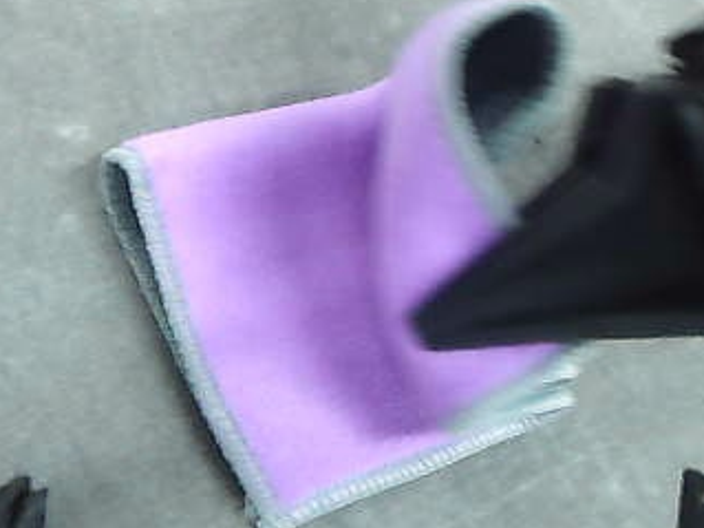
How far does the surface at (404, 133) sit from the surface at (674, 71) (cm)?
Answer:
7.7 cm
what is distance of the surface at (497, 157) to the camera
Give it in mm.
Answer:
362 mm
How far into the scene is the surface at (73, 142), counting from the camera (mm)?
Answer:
311 mm
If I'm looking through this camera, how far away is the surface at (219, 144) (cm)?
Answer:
30.7 cm
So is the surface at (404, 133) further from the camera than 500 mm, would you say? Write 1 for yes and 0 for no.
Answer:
0
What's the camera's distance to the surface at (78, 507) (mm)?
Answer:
259 mm
